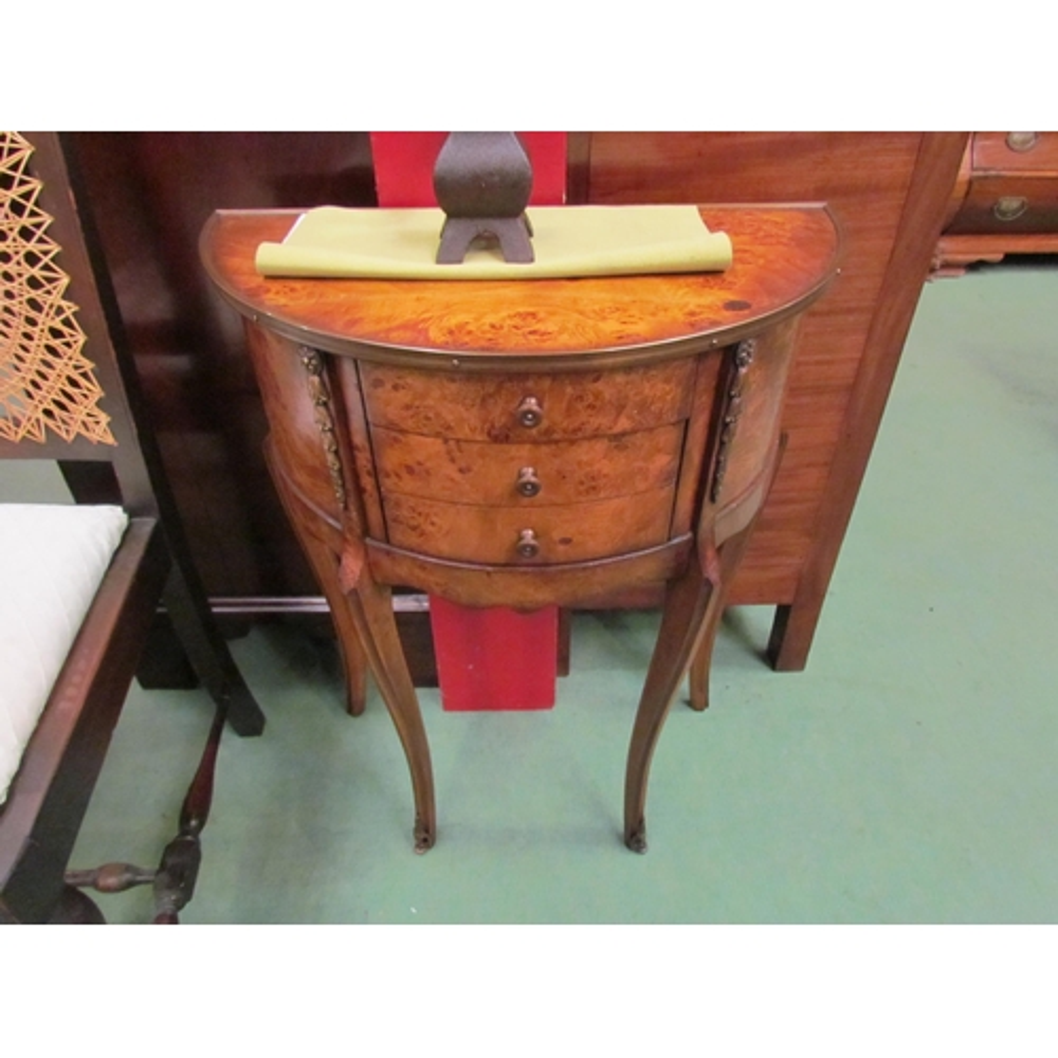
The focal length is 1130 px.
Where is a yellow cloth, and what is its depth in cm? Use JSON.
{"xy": [553, 244], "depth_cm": 106.3}
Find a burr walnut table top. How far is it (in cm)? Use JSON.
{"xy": [538, 307], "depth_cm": 96.9}
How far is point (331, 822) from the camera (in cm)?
148.5
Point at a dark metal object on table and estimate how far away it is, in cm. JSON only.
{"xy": [483, 195], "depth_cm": 98.9}
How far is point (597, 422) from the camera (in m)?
0.96
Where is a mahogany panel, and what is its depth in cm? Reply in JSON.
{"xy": [828, 326], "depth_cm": 132.6}
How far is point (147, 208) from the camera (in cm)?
124.8
